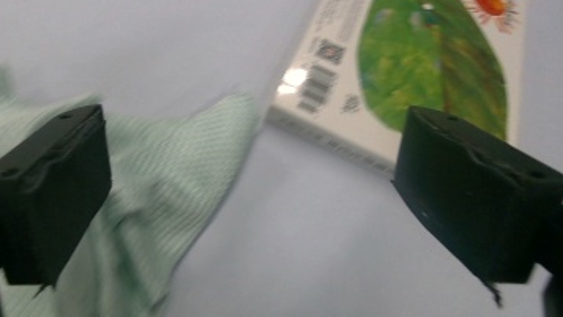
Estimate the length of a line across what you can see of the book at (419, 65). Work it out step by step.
Actual size ≈ 12.9 cm
Edge pixels: (314, 16), (518, 112)
Apparent size = √((518 - 314)² + (112 - 16)²) = 225 px
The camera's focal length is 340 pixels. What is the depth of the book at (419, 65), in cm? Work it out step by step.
Distance = focal length · actual size / apparent size = 340 · 12.9 / 225 = 19.5 cm
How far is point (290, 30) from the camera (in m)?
0.22
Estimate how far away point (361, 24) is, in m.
0.21
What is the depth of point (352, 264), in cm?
16.3
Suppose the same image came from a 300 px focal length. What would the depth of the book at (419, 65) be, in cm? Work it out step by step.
Distance = focal length · actual size / apparent size = 300 · 12.9 / 225 = 17.2 cm
